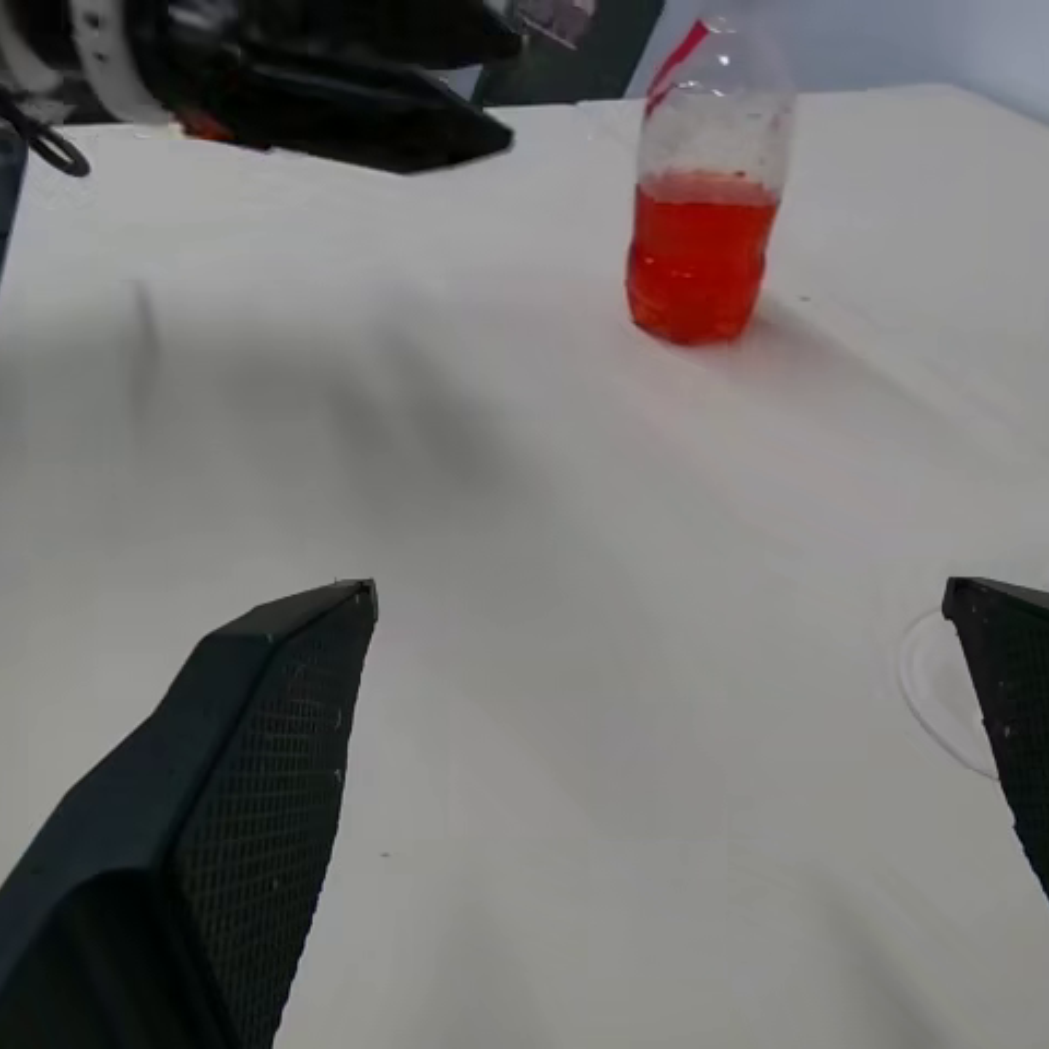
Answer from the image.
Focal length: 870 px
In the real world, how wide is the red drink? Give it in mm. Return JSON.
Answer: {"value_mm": 58}
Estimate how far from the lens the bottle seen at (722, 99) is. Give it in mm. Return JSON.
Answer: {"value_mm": 326}
